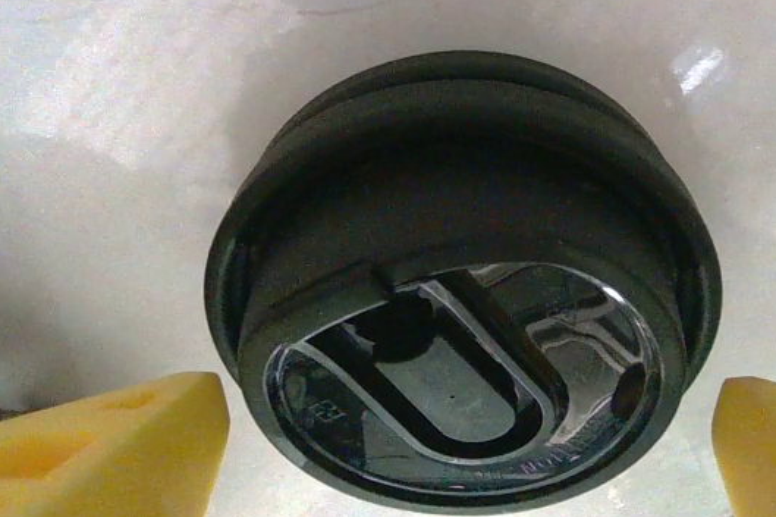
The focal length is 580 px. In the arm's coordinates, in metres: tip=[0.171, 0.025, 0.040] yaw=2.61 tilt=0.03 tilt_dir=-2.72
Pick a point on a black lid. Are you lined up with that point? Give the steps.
Black lid: pixel (464, 344)
Going straight down, the gripper lands at: (472, 403)
Gap right in the picture ≈ -0.002 m
Gap up in the picture ≈ 0.015 m
Picture right, in the arm's axes = (cos(yaw), sin(yaw)) = (cos(2.61), sin(2.61)) = (-0.862, 0.507)
Picture up, in the arm's axes = (-sin(yaw), cos(yaw)) = (-0.507, -0.862)
Move = gap right · picture right + gap up · picture up = -0.002 · (-0.862, 0.507) + 0.015 · (-0.507, -0.862) = (-0.006, -0.014) m
New position = tip + move = (0.171, 0.025) + (-0.006, -0.014) = (0.165, 0.011) m
Distance to move = √((-0.006)² + (-0.014)²) = 0.015 m
Lined up (within 0.02 m)? 0.015 < 0.02, so yes
